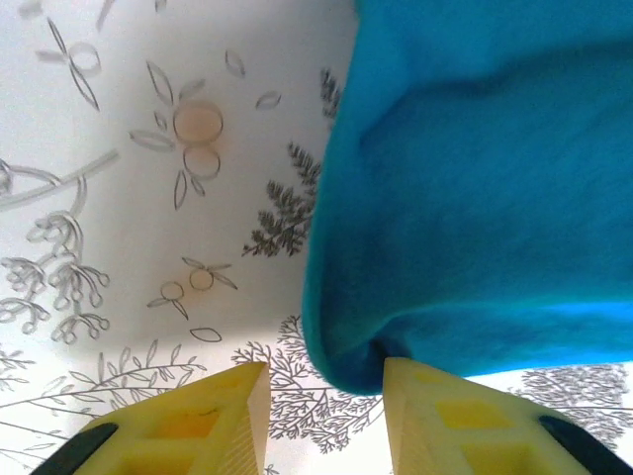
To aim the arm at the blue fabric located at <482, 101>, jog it 4 centimeters to the right and 6 centimeters up.
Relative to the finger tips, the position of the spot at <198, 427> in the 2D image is lower.
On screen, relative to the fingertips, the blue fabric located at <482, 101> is higher.
